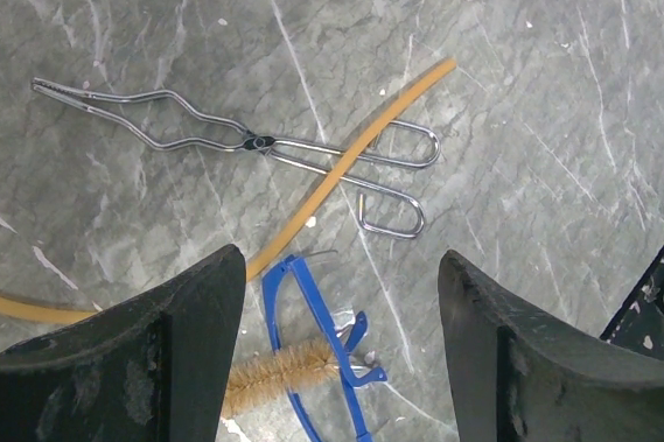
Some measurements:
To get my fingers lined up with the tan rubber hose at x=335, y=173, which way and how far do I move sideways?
Something like 1.1 cm left.
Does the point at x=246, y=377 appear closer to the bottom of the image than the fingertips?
Yes.
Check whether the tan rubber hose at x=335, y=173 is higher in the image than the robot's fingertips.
Yes.
